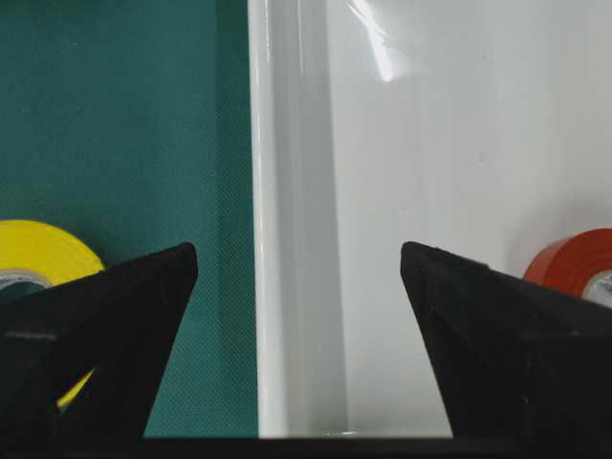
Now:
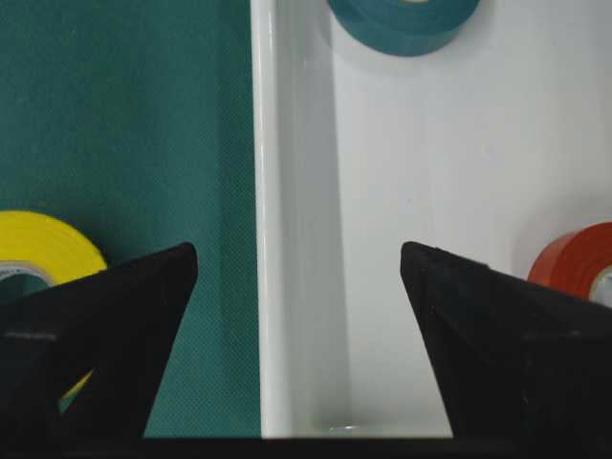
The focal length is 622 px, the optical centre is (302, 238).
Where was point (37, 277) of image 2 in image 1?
[38, 285]
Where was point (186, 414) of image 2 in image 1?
[185, 419]
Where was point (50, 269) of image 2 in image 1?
[50, 276]
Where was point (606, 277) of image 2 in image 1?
[598, 283]
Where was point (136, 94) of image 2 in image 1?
[135, 103]
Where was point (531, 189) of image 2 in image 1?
[524, 196]
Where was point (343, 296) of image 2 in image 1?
[340, 302]
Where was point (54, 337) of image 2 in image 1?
on the gripper
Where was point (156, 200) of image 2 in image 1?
[155, 208]
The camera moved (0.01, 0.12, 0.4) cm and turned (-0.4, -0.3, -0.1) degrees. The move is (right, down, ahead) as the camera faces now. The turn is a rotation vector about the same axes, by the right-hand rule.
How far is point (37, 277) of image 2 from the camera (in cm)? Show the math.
In image 1: (38, 285)
Lens distortion: small
Corrected for the turn = (38, 285) rotated by (0.4, 0.3, 0.1) degrees = (42, 280)
Shift in x = 42 − 37 = 5 px, too small to triangulate
Depth ≈ 24.6 cm
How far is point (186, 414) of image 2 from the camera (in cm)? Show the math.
In image 1: (185, 419)
Lens distortion: small
Corrected for the turn = (185, 419) rotated by (0.4, 0.3, 0.1) degrees = (188, 414)
Shift in x = 188 − 186 = 2 px, too small to triangulate
Depth ≈ 24.5 cm
